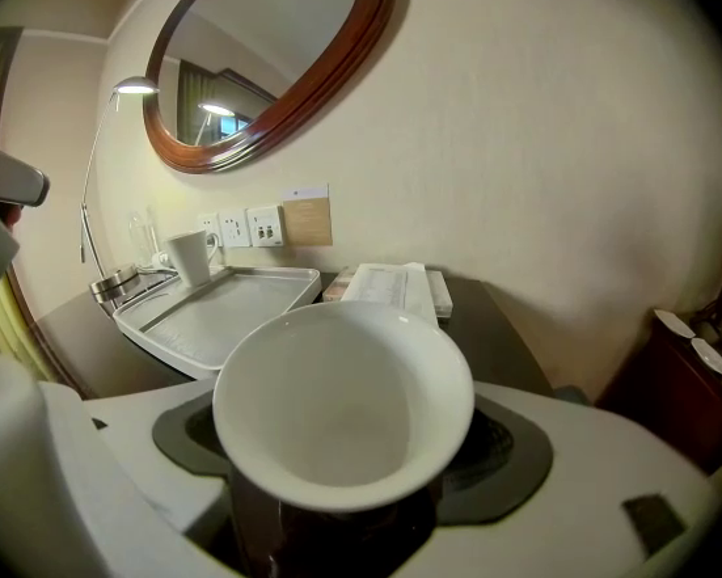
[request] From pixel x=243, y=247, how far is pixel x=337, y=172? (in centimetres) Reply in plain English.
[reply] The segment joining pixel x=243, y=247 and pixel x=337, y=172 has a length of 28.7 centimetres.
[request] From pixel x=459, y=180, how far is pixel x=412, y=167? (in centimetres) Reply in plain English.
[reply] The segment joining pixel x=459, y=180 and pixel x=412, y=167 has a length of 8.2 centimetres.
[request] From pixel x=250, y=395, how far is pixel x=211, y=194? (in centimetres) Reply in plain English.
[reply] The segment joining pixel x=250, y=395 and pixel x=211, y=194 has a length of 52.6 centimetres.
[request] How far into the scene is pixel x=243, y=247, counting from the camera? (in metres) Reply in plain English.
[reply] From the viewpoint of this photo, pixel x=243, y=247 is 0.421 metres away.
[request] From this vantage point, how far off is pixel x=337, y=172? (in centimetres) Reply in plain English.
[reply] Along the camera's viewing axis, pixel x=337, y=172 is 31.8 centimetres out.
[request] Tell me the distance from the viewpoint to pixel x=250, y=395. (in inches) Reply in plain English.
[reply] From the lens, pixel x=250, y=395 is about 2.8 inches away.
